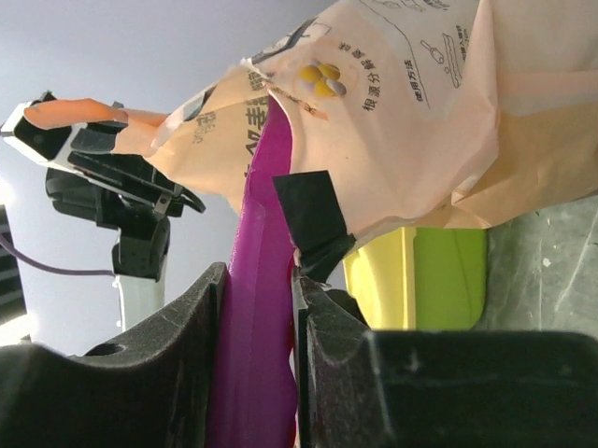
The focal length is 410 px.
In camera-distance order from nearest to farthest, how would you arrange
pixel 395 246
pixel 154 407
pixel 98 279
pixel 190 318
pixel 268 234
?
pixel 154 407
pixel 190 318
pixel 268 234
pixel 395 246
pixel 98 279

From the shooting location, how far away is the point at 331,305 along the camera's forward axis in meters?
0.103

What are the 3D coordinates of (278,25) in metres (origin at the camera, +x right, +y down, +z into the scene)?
(-0.042, -0.409, 0.829)

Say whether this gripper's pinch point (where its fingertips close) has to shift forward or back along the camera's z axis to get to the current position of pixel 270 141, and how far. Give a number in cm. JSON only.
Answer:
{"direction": "forward", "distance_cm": 3.0}

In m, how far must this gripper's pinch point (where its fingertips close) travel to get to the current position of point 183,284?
0.822

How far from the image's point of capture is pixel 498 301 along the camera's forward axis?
359mm

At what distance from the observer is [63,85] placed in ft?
2.769

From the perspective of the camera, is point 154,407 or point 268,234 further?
point 268,234

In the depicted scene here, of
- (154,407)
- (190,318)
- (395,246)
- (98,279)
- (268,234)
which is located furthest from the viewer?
(98,279)

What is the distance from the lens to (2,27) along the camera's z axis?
820 mm

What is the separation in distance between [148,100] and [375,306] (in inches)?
27.78

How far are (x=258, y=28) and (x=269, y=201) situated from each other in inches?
30.90

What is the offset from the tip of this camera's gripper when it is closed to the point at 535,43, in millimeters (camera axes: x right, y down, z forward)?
(102, -85, 5)

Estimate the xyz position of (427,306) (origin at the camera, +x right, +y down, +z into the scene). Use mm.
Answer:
(109, 70, 350)

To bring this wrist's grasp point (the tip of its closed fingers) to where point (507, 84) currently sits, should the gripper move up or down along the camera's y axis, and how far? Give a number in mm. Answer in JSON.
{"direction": "up", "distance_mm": 72}

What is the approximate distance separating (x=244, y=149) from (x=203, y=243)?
0.720 metres

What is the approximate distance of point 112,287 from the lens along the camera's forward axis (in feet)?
3.214

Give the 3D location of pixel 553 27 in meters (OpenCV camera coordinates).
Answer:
(0.094, -0.073, 0.153)

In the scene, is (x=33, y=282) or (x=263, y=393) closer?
(x=263, y=393)

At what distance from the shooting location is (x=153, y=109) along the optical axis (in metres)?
0.854

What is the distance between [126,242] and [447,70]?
0.396m

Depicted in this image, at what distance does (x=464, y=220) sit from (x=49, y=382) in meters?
0.207

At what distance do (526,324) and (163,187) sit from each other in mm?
316

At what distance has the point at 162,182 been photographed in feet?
1.152

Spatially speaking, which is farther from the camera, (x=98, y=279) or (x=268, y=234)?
(x=98, y=279)

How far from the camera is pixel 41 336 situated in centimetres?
102.1

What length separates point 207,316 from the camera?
104 mm
